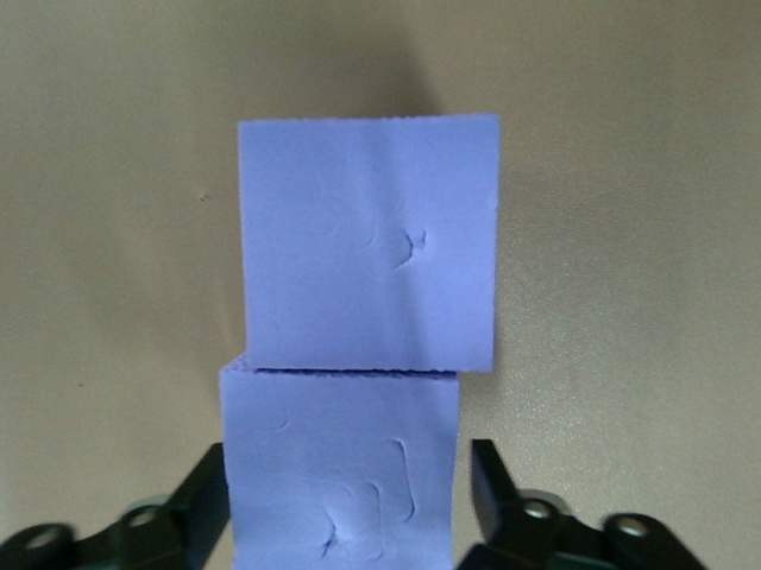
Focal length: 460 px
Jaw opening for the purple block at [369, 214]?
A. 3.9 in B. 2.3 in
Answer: B
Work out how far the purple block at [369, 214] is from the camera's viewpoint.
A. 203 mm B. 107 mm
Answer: B
